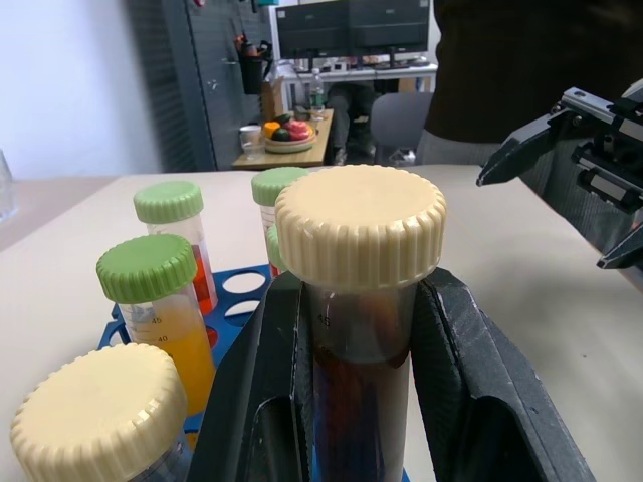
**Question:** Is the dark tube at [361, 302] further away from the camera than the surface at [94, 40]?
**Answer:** nope

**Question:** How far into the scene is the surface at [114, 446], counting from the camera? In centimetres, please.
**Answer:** 8.1 cm

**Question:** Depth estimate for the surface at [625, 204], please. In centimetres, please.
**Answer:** 22.7 cm

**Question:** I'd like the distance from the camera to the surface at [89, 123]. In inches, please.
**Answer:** 34.9 in

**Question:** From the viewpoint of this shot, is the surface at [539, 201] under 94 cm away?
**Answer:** yep

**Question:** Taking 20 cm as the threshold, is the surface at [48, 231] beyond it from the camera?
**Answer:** yep

